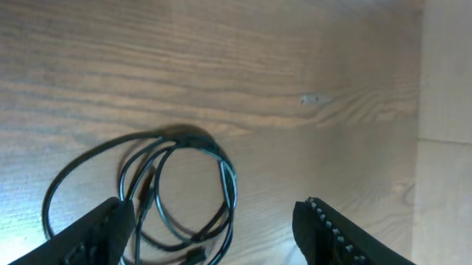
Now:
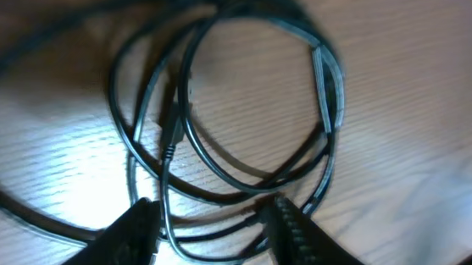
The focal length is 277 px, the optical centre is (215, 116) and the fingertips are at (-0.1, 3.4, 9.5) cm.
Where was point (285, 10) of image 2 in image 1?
[205, 144]
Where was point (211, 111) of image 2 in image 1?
[166, 193]
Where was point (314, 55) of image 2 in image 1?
[220, 164]
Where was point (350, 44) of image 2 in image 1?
[238, 158]
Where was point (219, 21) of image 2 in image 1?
[176, 149]
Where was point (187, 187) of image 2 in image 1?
[150, 238]
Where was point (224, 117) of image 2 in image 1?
[172, 196]
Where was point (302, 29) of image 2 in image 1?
[213, 152]
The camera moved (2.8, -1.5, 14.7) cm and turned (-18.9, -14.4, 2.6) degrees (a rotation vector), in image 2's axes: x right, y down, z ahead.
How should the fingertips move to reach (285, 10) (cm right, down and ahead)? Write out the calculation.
Same point in image 1: (205, 144)
Lens distortion: small
Without the rotation = (205, 144) rotated by (18.9, 14.4, -2.6) degrees = (276, 49)
Disparity in y = 49 - 10 = 39 px
Pixels from centre = 49 - 116 = -67 px
Depth = (focal length · move down - pixels from centre · move ahead) / disparity = (277 · (-1.5) - (-67) · 14.7) / 39 = (-415.5 - (-984.9)) / 39 = 569.4 / 39 = 14.6 cm
Right of the camera = (x - centre x) · depth / focal length = (285 - 215) · 14.6 / 277 = 3.7 cm
Down from the camera = (y - centre y) · depth / focal length = (10 - 116) · 14.6 / 277 = -5.6 cm
Offset = (right, down, depth) - fingertips = (3.7, -5.6, 14.6) - (-0.1, 3.4, 9.5) = (3.8, -9.0, 5.1) cm
Between the fingers? no
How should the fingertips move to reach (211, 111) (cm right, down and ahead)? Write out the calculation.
Same point in image 1: (166, 193)
Lens distortion: small
Without the rotation = (166, 193) rotated by (18.9, 14.4, -2.6) degrees = (239, 99)
Disparity in x = 239 - 211 = 28 px
Pixels from centre = 239 - 215 = 24 px
Depth = (focal length · move right - pixels from centre · move ahead) / disparity = (277 · 2.8 - 24 · 14.7) / 28 = (775.6 - 352.8) / 28 = 422.8 / 28 = 15.1 cm
Right of the camera = (x - centre x) · depth / focal length = (211 - 215) · 15.1 / 277 = -0.2 cm
Down from the camera = (y - centre y) · depth / focal length = (111 - 116) · 15.1 / 277 = -0.3 cm
Offset = (right, down, depth) - fingertips = (-0.2, -0.3, 15.1) - (-0.1, 3.4, 9.5) = (-0.1, -3.7, 5.6) cm
Between the fingers? no
